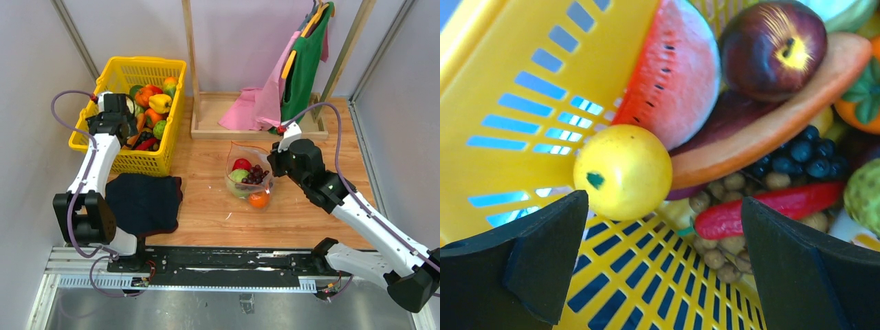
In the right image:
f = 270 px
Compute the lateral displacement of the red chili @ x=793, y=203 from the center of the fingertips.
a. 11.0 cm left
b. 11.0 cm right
b
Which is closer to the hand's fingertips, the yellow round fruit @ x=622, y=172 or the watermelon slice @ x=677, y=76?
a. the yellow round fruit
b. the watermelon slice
a
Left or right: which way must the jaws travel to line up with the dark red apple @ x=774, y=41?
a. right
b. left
a
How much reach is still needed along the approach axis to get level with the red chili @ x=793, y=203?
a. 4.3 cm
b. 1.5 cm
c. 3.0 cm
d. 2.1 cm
a
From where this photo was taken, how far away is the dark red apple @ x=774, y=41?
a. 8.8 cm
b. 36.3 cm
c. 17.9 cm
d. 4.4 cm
c
